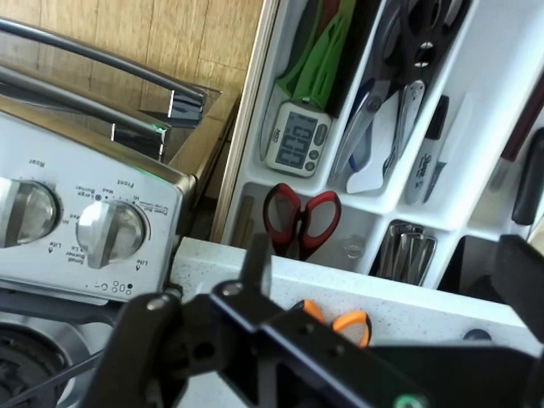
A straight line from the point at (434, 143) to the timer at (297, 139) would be 17cm long.
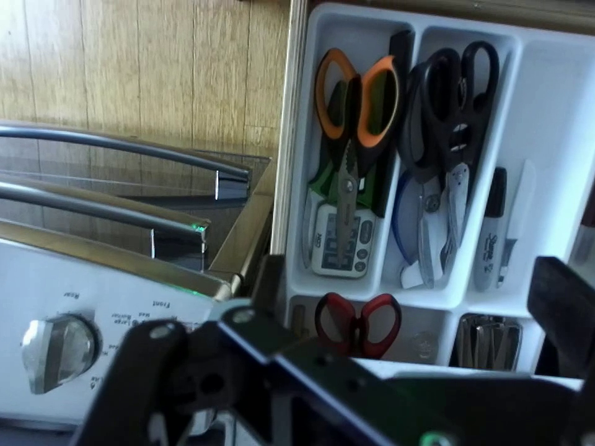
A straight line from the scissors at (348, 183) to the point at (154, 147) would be 44cm long.
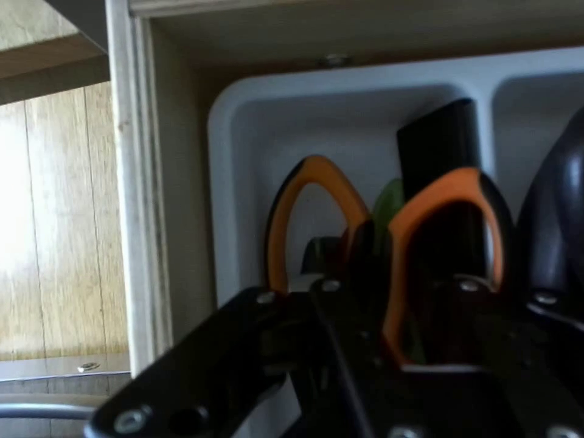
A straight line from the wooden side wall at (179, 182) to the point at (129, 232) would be 2cm long.
